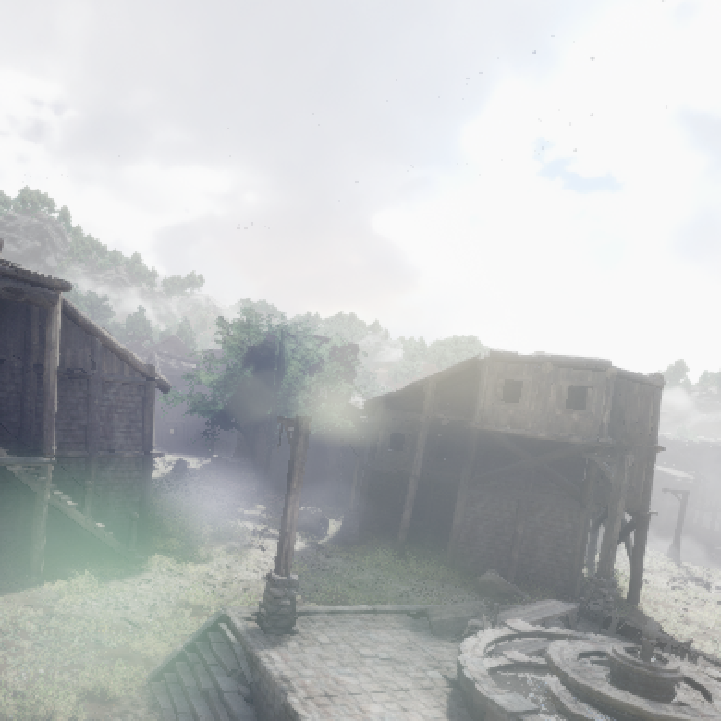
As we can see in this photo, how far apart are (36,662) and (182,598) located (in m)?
5.68

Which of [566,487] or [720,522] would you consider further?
[720,522]

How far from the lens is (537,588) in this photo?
23.7m

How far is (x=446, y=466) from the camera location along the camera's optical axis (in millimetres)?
29406

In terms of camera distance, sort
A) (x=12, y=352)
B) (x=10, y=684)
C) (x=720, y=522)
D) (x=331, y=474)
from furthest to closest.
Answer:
(x=720, y=522), (x=331, y=474), (x=12, y=352), (x=10, y=684)

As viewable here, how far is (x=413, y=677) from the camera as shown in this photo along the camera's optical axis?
11.2m

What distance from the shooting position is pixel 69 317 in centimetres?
2004

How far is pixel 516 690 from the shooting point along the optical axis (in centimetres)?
1032

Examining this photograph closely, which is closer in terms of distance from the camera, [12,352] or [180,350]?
[12,352]

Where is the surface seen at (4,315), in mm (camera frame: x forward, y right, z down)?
(18278, -11561, -1446)

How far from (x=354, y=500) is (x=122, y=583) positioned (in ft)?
41.5

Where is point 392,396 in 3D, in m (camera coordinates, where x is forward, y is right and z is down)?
(30.15, 1.48, 1.99)

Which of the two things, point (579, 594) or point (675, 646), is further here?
point (579, 594)

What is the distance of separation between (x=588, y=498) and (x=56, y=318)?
2145 centimetres

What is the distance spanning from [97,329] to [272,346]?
568 inches

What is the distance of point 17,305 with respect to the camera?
1862 centimetres

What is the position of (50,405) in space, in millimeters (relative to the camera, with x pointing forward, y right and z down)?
(17283, -9628, 1415)

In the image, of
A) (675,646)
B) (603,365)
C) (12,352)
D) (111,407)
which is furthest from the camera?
(603,365)

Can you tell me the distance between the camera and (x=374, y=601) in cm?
1981

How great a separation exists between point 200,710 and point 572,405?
27078 mm

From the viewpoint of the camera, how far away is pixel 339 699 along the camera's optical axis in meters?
9.75

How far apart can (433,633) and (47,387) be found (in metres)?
13.3

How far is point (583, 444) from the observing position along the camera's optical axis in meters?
23.9
